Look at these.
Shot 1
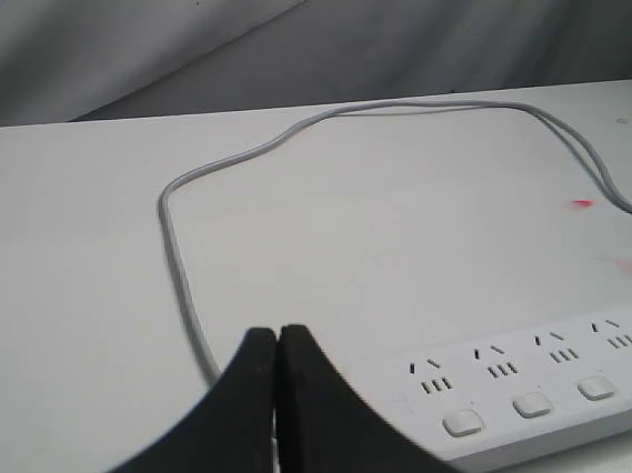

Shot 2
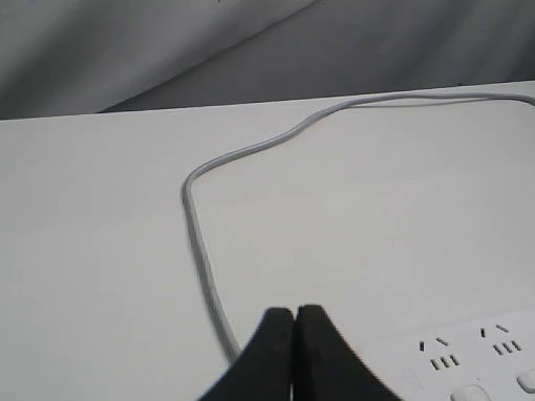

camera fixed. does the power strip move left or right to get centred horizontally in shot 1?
Left.
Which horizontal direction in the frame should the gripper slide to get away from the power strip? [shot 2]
Left.
